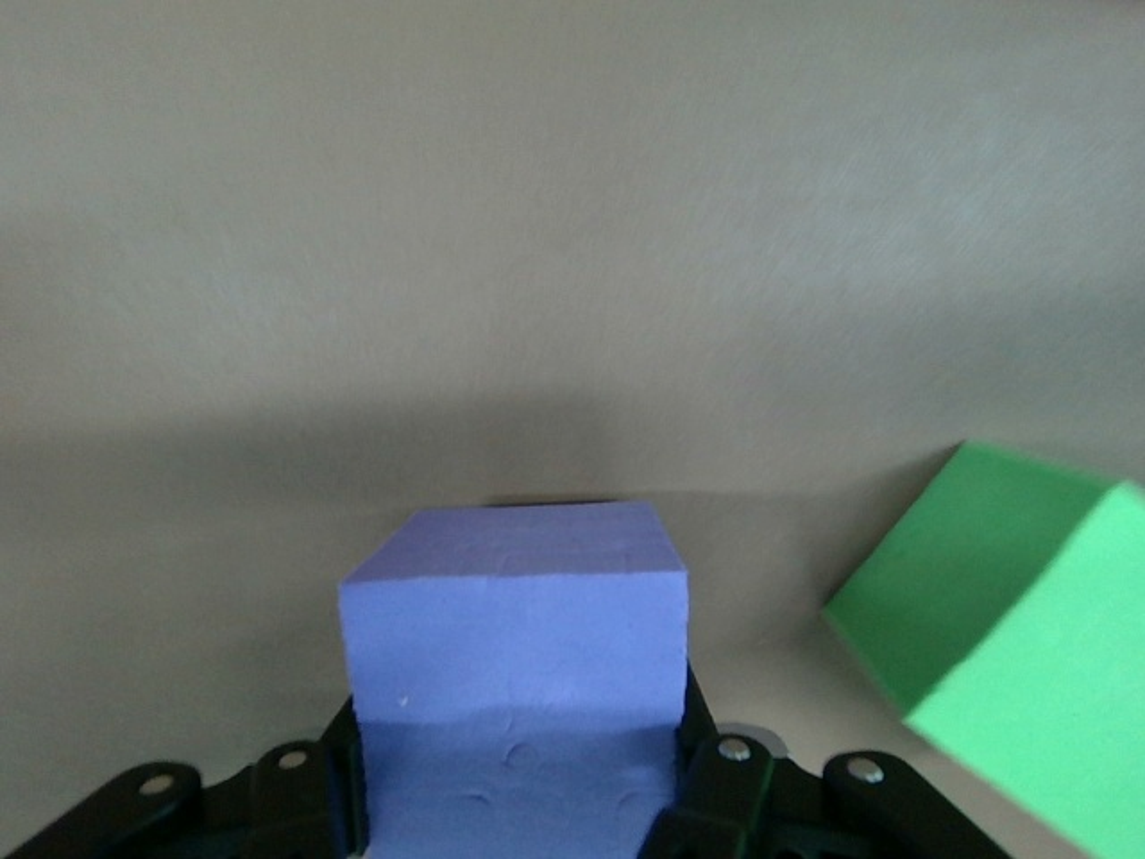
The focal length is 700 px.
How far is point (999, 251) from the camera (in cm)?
18.1
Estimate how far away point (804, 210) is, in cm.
18.3
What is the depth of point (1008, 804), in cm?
19.9
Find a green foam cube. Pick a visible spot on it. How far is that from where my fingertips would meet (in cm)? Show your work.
Where the fingertips would meet: pixel (530, 684), depth ≈ 16.4 cm
Green foam cube: pixel (1004, 646), depth ≈ 13.4 cm
Forward = object depth − fingertip depth = 13.4 − 16.4 = -3.0 cm
Right of the fingertips ≈ 9.5 cm
Down from the fingertips ≈ -1.8 cm
Total distance = √(forward² + right² + down²) = √((-3.0)² + 9.5² + (-1.8)²) = 10.1 cm
